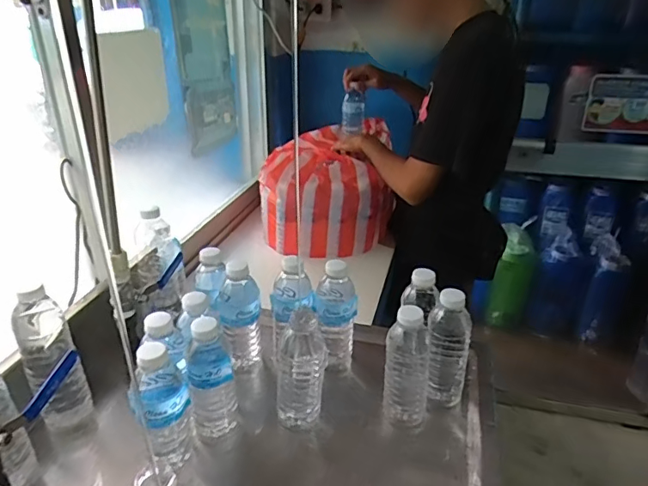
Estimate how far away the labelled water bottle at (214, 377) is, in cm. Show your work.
Opposite edges: (200, 316), (221, 437)
True size ≈ 15.5 cm
Size in pixels = √((221 − 200)² + (437 − 316)²) = 123 px
Focal length ≈ 500 px
Distance from the camera = focal length × true size ÷ size in pixels = 500 × 15.5 ÷ 123 = 63.0 cm
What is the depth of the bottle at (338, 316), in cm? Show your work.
Opposite edges: (335, 259), (335, 373)
True size ≈ 17.5 cm
Size in pixels = 373 − 259 = 114 px
Distance from the camera = focal length × true size ÷ size in pixels = 500 × 17.5 ÷ 114 = 76.8 cm
